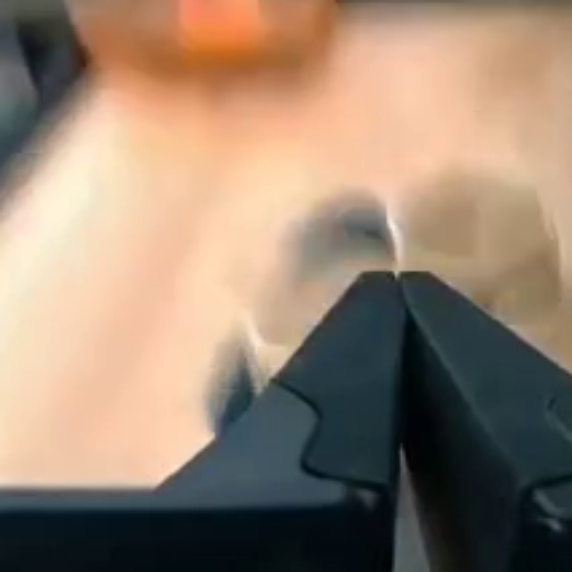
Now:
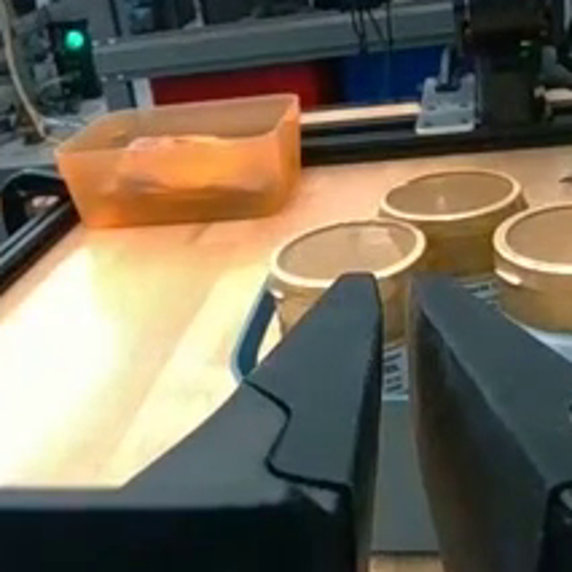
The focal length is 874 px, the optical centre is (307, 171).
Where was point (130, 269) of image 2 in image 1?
[151, 141]
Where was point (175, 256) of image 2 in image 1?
[200, 125]
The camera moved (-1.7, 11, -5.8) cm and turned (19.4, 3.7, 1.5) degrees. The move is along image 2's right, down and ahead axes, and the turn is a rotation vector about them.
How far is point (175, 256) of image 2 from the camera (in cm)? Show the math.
Match in image 1: (200, 125)
Lens distortion: small
Without the rotation = (200, 125) rotated by (-19.4, -3.7, -1.5) degrees = (139, 433)
Parallax in y = 433 - 256 = 177 px
Pixels from centre = 433 - 171 = 262 px
Depth = (focal length · move down - pixels from centre · move ahead) / parallax = (874 · 11 - 262 · (-5.8)) / 177 = (9614 - (-1519.6)) / 177 = 11133.6 / 177 = 62.9 cm
